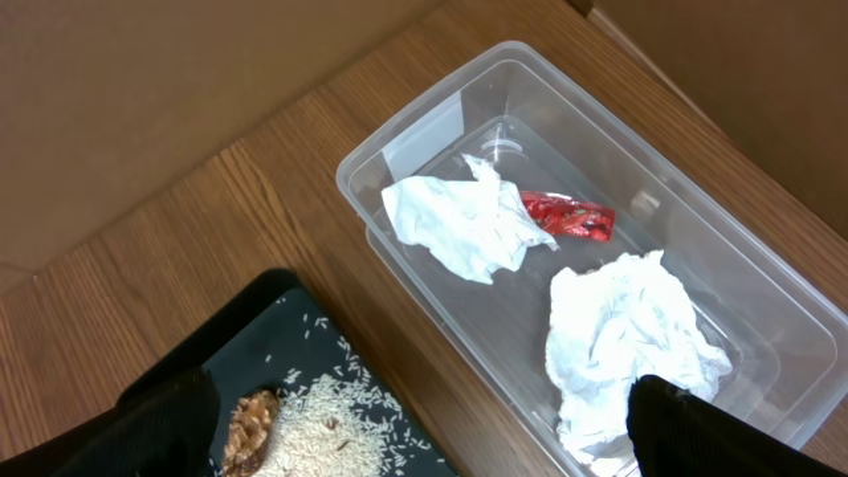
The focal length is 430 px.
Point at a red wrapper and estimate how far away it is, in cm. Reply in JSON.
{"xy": [566, 216], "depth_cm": 37.3}
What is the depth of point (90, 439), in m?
0.06
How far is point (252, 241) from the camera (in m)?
0.42
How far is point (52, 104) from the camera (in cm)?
32.0
